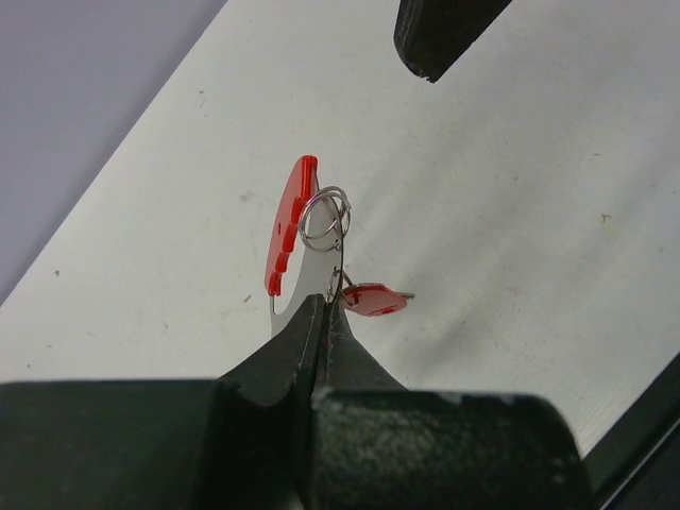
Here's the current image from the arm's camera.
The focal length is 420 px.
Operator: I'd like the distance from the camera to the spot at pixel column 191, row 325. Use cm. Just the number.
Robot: 51.7
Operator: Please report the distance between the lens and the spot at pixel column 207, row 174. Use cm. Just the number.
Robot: 56.3
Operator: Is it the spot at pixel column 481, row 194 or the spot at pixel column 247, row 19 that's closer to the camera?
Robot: spot at pixel column 481, row 194
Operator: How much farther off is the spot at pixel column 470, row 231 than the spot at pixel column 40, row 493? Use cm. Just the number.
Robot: 38.5
